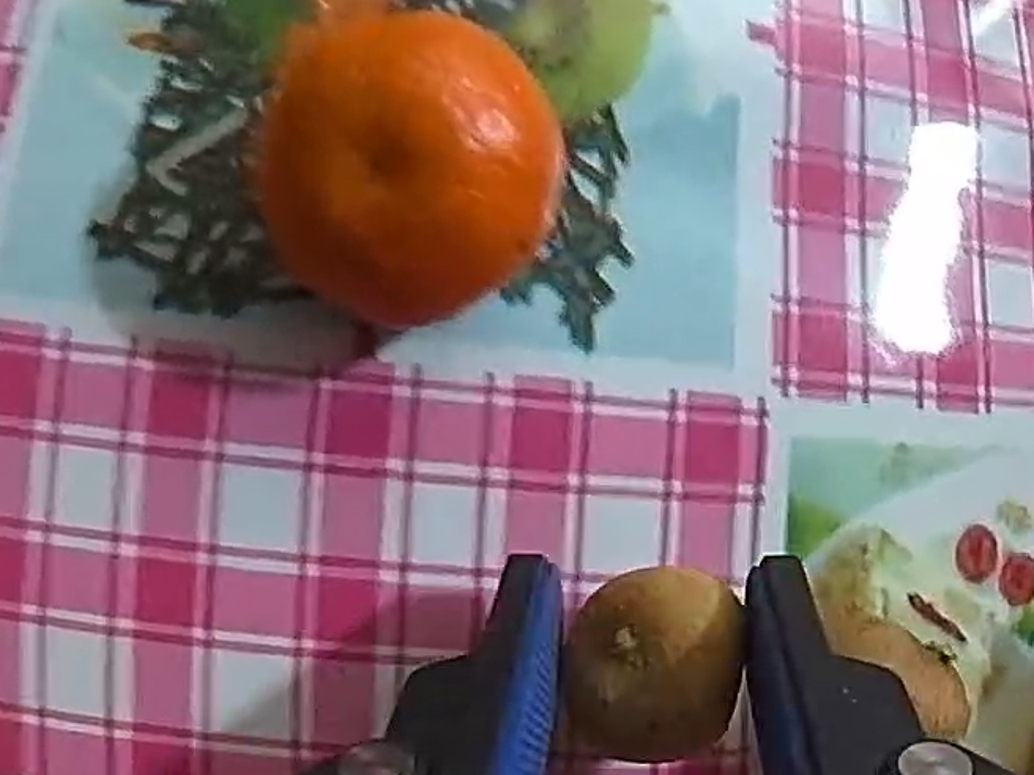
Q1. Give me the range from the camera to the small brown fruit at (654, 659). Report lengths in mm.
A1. Approx. 116 mm

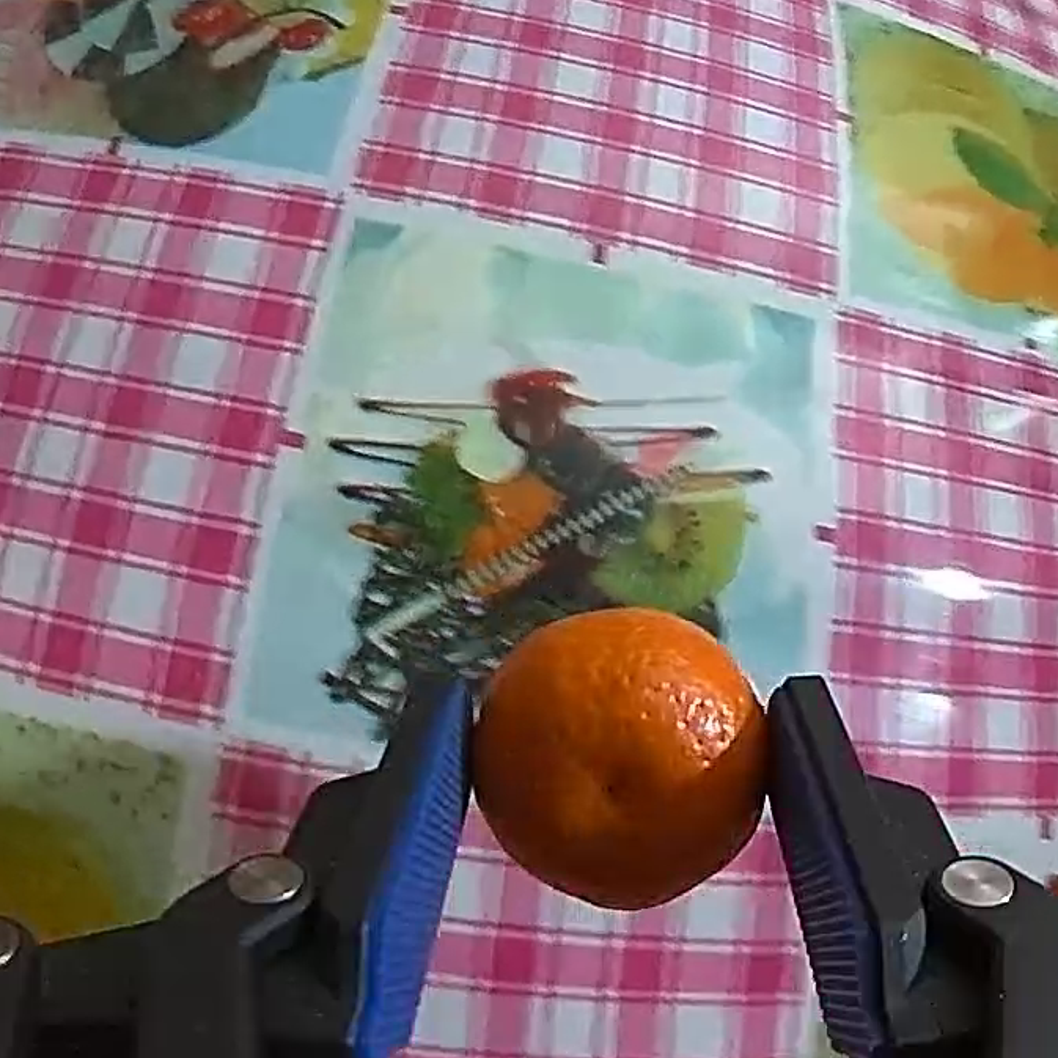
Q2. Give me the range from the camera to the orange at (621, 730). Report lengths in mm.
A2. Approx. 106 mm

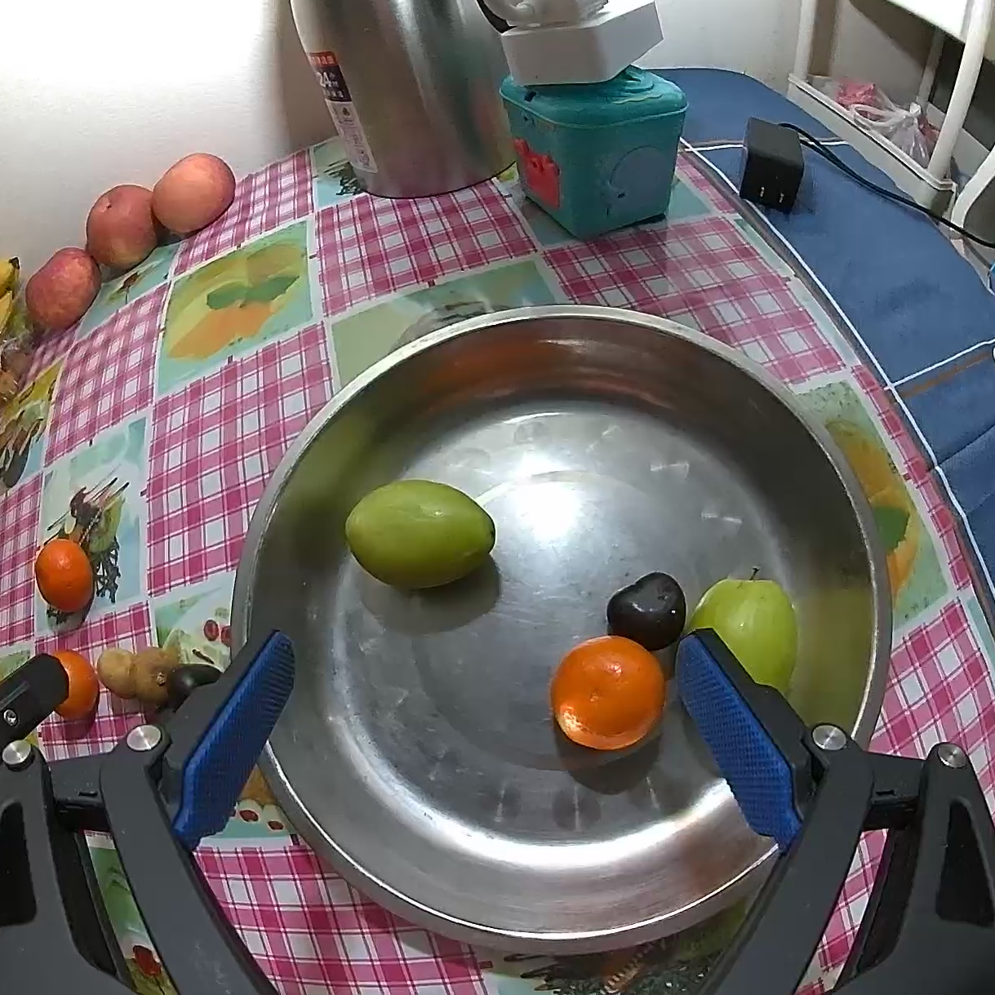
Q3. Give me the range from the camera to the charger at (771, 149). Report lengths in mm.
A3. Approx. 213 mm

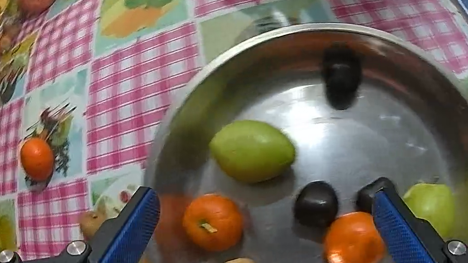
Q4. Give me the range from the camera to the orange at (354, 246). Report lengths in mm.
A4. Approx. 130 mm

